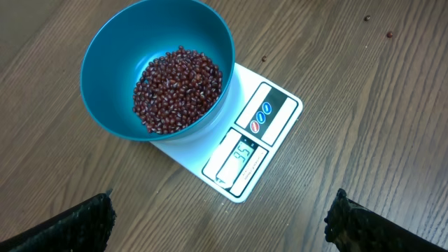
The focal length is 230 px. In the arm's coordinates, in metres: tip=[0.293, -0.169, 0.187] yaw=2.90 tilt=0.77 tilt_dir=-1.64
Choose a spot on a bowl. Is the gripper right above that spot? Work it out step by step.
Bowl: pixel (157, 32)
Where the gripper would land: (249, 201)
Gap right in the image ≈ -0.109 m
Gap up in the image ≈ 0.204 m
Image right, in the arm's axes = (cos(yaw), sin(yaw)) = (cos(2.90), sin(2.90)) = (-0.971, 0.239)
Image up, in the arm's axes = (-sin(yaw), cos(yaw)) = (-0.239, -0.971)
Move = gap right * image right + gap up * image up = -0.109 * (-0.971, 0.239) + 0.204 * (-0.239, -0.971) = (0.057, -0.224) m
Goal = tip + move = (0.293, -0.169) + (0.057, -0.224) = (0.350, -0.393) m
Distance to move = sqrt(0.057^2 + (-0.224)^2) = 0.231 m
Lined up (within 0.02 m)? 0.231 >= 0.02, so no
